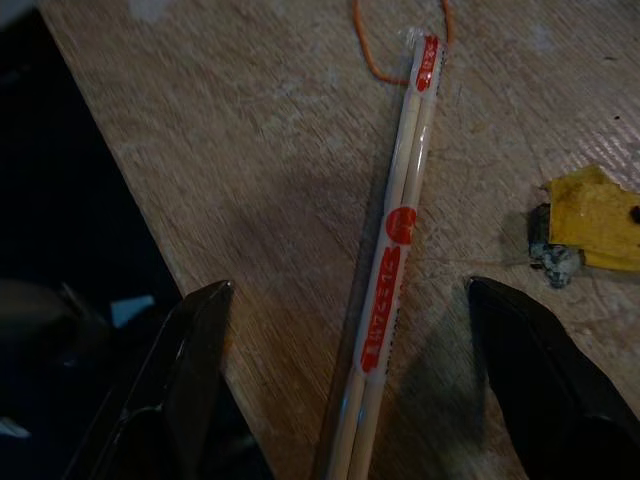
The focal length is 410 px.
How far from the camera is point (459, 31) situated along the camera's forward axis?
0.432ft

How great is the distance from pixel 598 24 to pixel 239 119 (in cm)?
11.8

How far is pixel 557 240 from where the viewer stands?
104mm

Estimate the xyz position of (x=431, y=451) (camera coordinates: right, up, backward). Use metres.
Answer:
(0.027, -0.054, -0.099)

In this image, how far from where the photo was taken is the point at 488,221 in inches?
4.50

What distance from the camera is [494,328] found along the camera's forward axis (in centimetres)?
9.0

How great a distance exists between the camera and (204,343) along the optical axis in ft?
0.28

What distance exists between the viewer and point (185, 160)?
0.13 meters

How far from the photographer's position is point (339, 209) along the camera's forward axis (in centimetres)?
11.9

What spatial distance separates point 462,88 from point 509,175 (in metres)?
0.03

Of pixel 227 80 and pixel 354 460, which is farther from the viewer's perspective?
pixel 227 80

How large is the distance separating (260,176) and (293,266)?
0.03 m

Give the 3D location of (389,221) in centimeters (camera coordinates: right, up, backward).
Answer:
(1.9, 0.3, -11.0)

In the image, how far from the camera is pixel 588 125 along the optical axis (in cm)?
12.0

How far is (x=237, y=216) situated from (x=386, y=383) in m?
0.06
